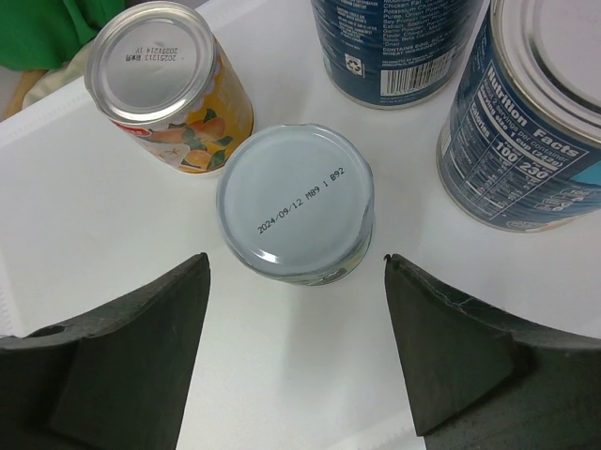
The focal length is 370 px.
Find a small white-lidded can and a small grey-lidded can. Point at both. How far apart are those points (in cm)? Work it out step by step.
Small white-lidded can: pixel (295, 192), depth ≈ 14.6 cm
Small grey-lidded can: pixel (161, 79), depth ≈ 16.8 cm
Difference across the image ≈ 8.2 cm
Depth difference = 16.8 - 14.6 = 2.2 cm
Distance = √(difference across the image² + depth difference²) = √(8.2² + 2.2²) = 8.5 cm
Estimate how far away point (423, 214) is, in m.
0.203
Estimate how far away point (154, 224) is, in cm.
22.9
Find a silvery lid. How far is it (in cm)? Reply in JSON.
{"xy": [151, 63], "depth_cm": 17.0}
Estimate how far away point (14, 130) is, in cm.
25.8
